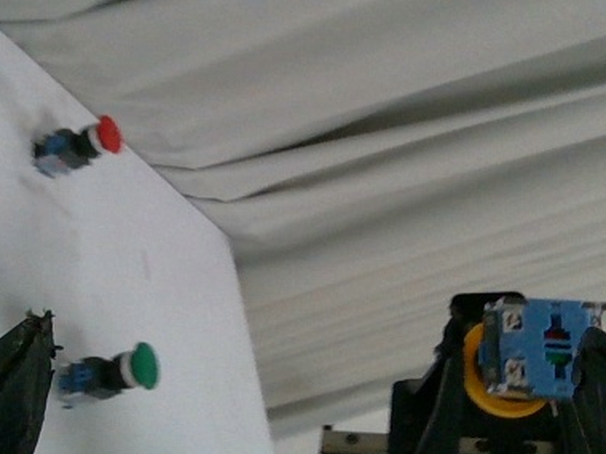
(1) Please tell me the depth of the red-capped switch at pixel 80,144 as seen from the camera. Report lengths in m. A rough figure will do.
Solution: 0.56 metres
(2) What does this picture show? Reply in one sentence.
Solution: A tilted view of a white tabletop with a red-topped and a green-topped push-button switch on it, a pale draped curtain behind, and a dark gripper holding a blue and yellow part at the lower right.
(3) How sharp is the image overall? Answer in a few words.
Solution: Rather soft and slightly blurry
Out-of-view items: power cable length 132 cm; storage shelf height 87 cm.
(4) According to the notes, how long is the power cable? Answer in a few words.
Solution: 132 cm
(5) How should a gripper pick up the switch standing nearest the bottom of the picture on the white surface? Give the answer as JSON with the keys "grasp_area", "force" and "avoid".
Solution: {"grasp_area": "the dark body below the cap", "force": "gentle but firm", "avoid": "pressing down on the cap"}
